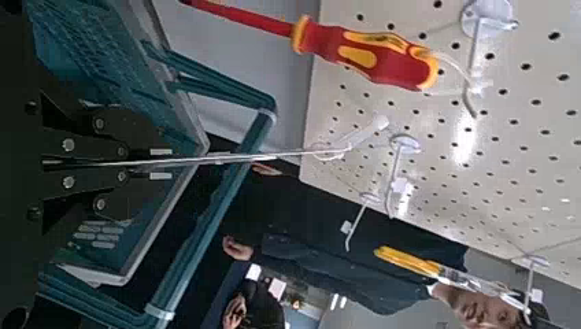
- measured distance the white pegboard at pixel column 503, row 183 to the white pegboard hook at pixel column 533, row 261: 22 centimeters
